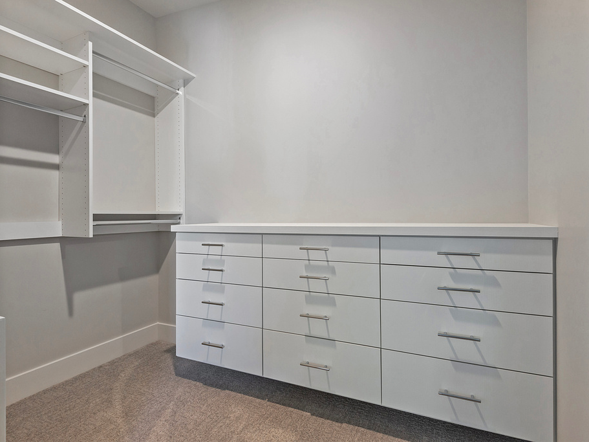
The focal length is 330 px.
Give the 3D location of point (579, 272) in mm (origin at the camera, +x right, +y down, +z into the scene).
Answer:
(922, 167, 1053)

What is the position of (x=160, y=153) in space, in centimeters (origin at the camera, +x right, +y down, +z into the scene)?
(-105, -53, 266)

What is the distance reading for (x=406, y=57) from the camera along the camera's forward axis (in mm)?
1896

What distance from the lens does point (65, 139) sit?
2001 mm

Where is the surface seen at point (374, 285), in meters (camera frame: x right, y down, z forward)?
(0.36, 0.29, 1.52)

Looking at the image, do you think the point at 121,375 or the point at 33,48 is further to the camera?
the point at 121,375

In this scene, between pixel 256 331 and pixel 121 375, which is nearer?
pixel 256 331

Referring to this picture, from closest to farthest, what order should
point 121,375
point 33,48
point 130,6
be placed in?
point 33,48
point 121,375
point 130,6

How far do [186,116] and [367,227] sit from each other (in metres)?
1.81

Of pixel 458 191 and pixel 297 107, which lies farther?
pixel 297 107

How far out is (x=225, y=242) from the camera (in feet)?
6.17

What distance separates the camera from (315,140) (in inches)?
84.3

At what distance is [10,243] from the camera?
1807 mm

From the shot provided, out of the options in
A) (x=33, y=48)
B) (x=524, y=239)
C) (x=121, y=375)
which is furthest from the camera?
(x=121, y=375)

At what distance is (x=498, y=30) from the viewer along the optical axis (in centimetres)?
170

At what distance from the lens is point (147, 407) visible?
68.8 inches

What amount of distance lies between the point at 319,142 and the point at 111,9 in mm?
1706

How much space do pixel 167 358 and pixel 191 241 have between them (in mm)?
946

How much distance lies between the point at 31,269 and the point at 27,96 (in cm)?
92

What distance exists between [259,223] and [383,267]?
102cm

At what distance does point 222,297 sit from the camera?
189cm

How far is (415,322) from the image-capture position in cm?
144

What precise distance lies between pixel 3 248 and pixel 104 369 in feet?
3.14
